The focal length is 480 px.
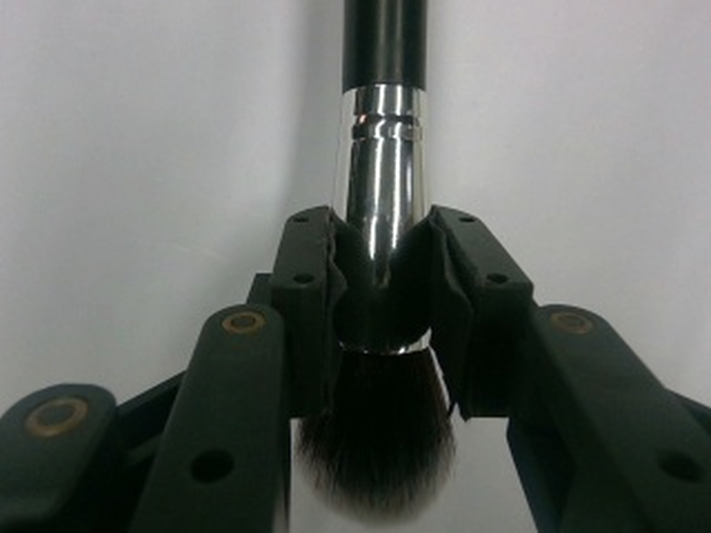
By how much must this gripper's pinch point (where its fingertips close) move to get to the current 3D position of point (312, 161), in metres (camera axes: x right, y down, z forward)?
(-0.019, -0.028, 0.007)

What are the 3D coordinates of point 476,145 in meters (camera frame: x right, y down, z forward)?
(0.031, -0.031, 0.124)

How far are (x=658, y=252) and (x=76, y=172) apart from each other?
15.1cm

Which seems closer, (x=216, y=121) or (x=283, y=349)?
(x=283, y=349)

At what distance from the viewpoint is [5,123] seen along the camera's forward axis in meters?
0.108

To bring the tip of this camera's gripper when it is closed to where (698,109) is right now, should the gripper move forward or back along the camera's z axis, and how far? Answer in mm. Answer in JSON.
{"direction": "forward", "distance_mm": 20}

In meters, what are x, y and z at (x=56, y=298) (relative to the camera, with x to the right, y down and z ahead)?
(-0.071, 0.008, 0.113)

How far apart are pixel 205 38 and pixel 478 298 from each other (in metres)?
0.088

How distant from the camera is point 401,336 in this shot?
0.308 ft

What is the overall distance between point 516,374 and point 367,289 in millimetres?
31

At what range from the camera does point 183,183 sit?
11.4cm

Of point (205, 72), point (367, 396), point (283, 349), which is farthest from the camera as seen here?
point (205, 72)

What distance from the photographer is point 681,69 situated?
0.129 meters

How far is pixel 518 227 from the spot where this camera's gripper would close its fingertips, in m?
0.040

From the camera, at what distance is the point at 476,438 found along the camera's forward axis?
0.130 metres

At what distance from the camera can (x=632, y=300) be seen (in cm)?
13.4

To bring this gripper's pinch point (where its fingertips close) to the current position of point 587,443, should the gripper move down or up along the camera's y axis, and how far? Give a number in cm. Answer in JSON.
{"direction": "down", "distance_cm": 1.8}

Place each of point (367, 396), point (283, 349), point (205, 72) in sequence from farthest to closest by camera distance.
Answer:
point (205, 72) > point (367, 396) > point (283, 349)

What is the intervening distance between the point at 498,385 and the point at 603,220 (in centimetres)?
7.4

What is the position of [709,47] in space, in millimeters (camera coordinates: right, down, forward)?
(95, -59, 130)

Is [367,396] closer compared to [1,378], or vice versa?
[367,396]

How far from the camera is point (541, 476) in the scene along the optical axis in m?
0.069

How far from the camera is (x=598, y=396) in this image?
0.059 m

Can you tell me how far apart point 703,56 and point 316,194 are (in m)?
0.110

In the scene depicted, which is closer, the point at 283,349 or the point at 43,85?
the point at 283,349

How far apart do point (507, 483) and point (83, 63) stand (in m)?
0.151

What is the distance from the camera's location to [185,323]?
118 mm
